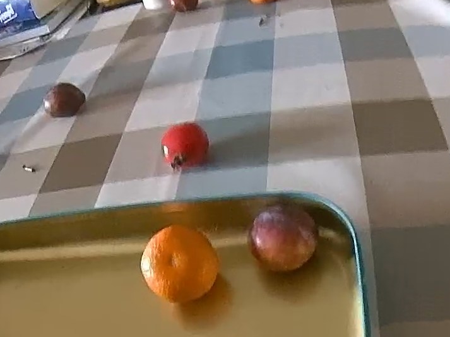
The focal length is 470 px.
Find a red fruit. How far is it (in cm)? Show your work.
Pixel: (185, 141)
Opposite edges: (162, 149), (208, 140)
Apparent size = √((208 - 162)² + (149 - 140)²) = 47 px
True size ≈ 3.3 cm
Distance from the camera = focal length × true size / apparent size = 470 × 3.3 / 47 = 33.0 cm
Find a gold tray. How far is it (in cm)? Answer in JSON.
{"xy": [48, 301], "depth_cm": 28.4}
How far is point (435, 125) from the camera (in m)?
0.31
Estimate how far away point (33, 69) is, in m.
0.55
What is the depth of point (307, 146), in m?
0.33
